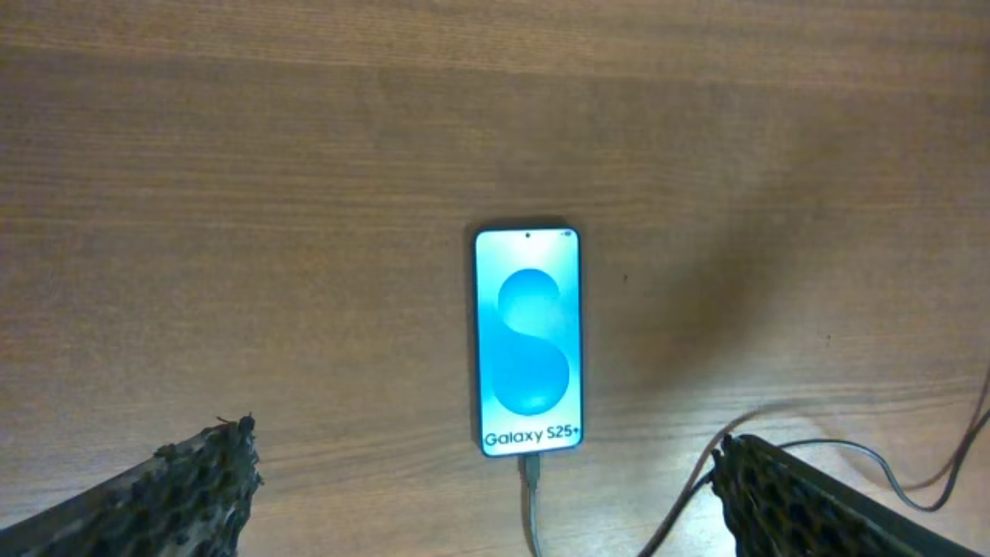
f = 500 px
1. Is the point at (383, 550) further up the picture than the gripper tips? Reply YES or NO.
NO
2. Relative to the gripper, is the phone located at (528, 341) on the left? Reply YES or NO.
NO
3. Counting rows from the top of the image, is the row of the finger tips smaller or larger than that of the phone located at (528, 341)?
larger
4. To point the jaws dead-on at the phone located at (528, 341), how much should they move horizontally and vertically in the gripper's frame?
right 0.022 m, down 0.118 m
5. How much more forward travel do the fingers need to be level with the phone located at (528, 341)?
0.221 m
